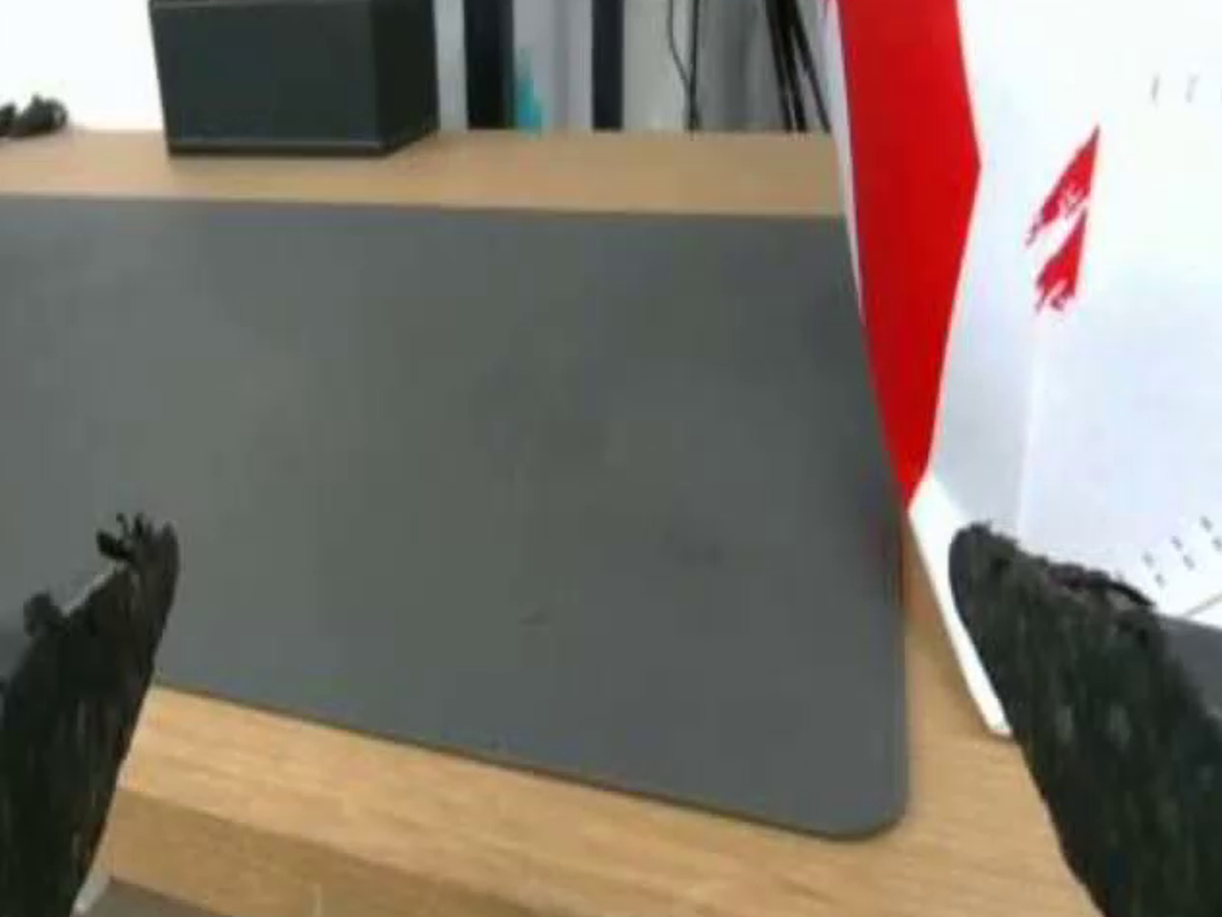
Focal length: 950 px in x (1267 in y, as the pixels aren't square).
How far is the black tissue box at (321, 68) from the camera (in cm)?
78.4
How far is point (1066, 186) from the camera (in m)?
0.170
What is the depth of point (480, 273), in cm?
46.4
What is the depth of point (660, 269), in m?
0.459
